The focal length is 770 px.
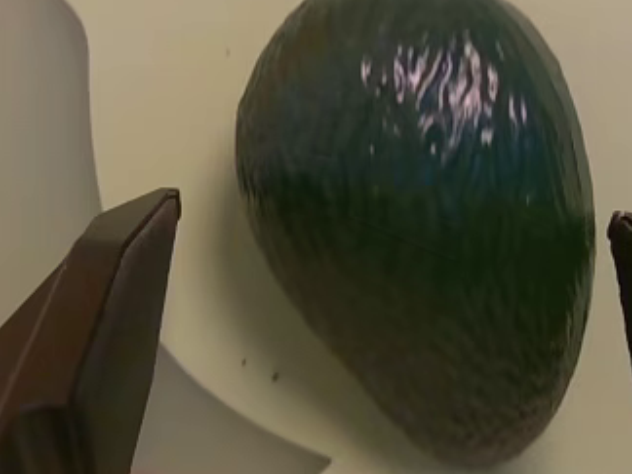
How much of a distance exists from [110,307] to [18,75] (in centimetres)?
10.8

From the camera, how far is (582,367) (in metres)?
0.178

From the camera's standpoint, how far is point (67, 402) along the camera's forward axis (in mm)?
80

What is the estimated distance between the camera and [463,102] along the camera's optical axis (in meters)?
0.114

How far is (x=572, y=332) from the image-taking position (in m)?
0.135

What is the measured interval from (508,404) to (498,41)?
0.066 m

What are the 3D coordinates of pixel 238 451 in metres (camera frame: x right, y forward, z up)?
(-0.018, 0.187, -0.051)

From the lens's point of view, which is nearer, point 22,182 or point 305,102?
point 305,102

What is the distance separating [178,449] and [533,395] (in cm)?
9.0

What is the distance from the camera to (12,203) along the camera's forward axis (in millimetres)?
184

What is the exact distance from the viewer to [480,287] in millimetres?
121

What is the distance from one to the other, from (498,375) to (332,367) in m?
0.054

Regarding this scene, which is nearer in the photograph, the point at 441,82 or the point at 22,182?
the point at 441,82

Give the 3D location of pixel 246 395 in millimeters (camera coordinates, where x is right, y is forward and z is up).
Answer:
(-16, 184, -37)

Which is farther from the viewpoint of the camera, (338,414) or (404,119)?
(338,414)

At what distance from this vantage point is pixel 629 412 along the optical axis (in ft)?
0.585

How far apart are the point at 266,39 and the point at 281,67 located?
50mm

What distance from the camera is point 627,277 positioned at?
120mm

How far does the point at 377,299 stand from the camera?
0.412 feet

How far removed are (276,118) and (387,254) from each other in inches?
1.12

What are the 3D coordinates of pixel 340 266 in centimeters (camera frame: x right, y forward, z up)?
(0.4, 12.4, -0.5)
